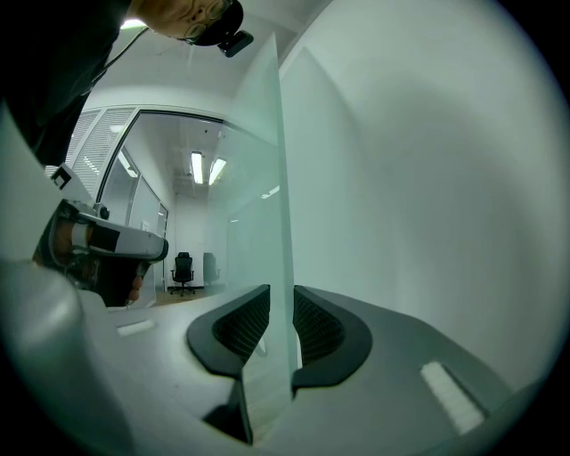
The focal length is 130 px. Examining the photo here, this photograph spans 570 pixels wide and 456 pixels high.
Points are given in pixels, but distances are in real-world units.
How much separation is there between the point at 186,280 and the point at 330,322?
11.472 feet

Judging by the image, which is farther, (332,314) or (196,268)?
(196,268)

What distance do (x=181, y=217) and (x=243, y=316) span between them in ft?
13.335

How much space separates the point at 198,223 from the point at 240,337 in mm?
3964

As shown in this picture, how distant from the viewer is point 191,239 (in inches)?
121.99

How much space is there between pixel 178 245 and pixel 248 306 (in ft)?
12.909

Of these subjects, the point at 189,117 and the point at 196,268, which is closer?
the point at 189,117

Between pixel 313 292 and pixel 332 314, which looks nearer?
pixel 332 314

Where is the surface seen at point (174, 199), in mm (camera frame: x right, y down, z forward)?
(-3008, -657, 2974)

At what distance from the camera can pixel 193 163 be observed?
199.3cm

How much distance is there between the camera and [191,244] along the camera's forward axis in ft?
10.031

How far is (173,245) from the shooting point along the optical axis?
107.97 inches

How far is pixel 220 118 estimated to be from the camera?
844mm

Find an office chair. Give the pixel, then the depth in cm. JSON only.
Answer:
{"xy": [183, 270], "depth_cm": 252.6}

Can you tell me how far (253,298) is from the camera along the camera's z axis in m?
0.084

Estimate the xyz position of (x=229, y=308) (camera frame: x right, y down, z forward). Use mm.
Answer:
(-33, 49, 68)

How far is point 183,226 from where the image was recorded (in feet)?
9.956

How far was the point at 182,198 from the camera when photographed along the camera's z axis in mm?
3132
